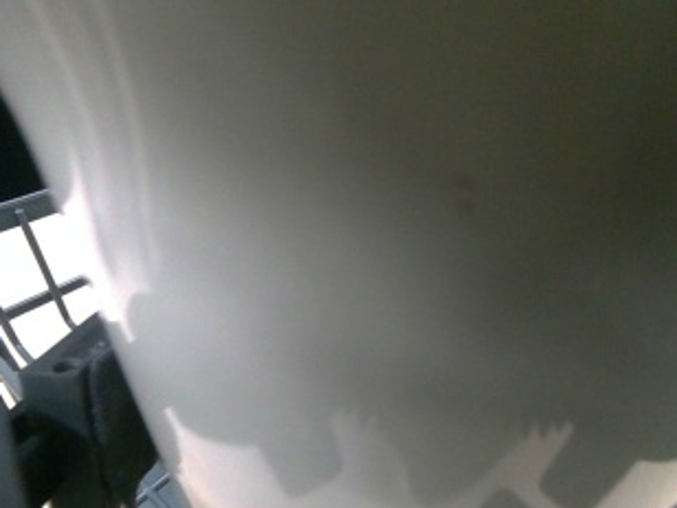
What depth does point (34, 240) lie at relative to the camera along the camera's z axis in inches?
7.97

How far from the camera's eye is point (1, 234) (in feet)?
0.696

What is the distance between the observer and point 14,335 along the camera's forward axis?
208 millimetres

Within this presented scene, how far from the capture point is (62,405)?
0.212ft

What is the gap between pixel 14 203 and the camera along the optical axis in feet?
0.635

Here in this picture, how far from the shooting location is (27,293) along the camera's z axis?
0.694ft

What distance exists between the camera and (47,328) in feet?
0.726
